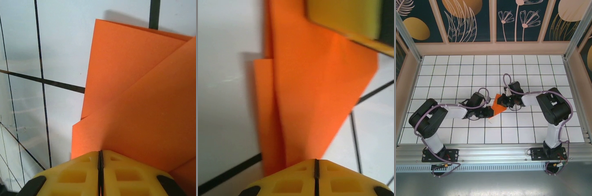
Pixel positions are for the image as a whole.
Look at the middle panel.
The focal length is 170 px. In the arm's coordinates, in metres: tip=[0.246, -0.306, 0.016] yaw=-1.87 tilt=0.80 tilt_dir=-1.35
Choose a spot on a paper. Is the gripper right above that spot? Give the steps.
Paper: at (311, 86)
Spot straight below the gripper: (306, 162)
Error right in the picture ~ 0.001 m
Error up in the picture ~ 0.044 m
Picture right, in the arm's axes = (cos(yaw), sin(yaw)) = (cos(-1.87), sin(-1.87)) = (-0.295, -0.956)
Picture up, in the arm's axes = (-sin(yaw), cos(yaw)) = (0.956, -0.295)
Move = error right * picture right + error up * picture up = 0.001 * (-0.295, -0.956) + 0.044 * (0.956, -0.295) = (0.042, -0.014) m
Goal = tip + move = (0.246, -0.306) + (0.042, -0.014) = (0.288, -0.320) m
Length of the move = sqrt(0.042**2 + (-0.014)**2) = 0.044 m
Lined up (within 0.02 m)? 0.044 >= 0.02, so no
